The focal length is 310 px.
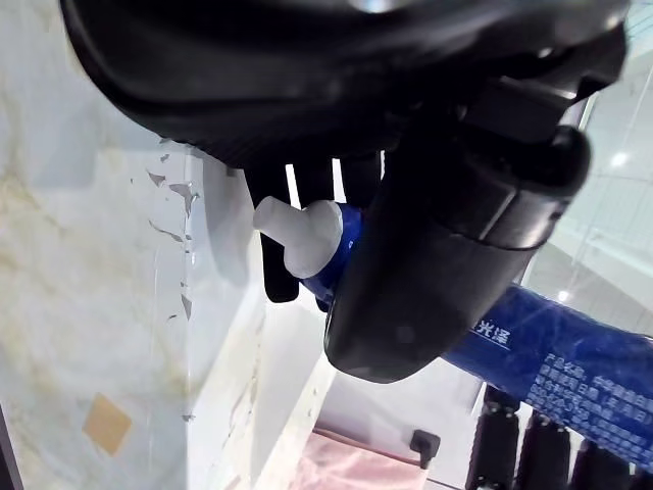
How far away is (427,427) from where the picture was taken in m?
0.679

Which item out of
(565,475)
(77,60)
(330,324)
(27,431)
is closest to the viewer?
(330,324)

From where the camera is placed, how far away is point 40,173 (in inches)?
5.13

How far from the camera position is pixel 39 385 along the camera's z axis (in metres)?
0.167

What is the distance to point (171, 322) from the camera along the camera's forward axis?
0.438 feet

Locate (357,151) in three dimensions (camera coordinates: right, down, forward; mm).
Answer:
(5, -28, 83)

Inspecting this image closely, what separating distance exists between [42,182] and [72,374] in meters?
0.096

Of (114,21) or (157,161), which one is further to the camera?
(157,161)

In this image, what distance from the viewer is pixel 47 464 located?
186 mm

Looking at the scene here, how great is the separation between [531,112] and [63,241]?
17.6 cm

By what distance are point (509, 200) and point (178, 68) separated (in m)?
0.061

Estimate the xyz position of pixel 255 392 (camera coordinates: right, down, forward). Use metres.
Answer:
(-0.064, 0.102, 0.233)

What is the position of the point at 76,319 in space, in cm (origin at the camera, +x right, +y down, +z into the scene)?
(-12.6, 2.9, 14.6)

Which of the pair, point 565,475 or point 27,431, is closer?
point 565,475

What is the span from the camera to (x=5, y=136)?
0.131 m

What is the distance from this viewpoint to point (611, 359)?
82mm

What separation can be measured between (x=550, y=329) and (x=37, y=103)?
202mm

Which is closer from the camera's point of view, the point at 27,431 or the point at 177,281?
the point at 177,281

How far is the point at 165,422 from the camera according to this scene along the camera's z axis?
15.1 cm

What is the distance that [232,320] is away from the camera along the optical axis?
16.8 cm

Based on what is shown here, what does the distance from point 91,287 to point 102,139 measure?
0.215 ft

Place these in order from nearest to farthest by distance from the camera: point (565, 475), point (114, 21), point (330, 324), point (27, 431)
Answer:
1. point (114, 21)
2. point (330, 324)
3. point (565, 475)
4. point (27, 431)
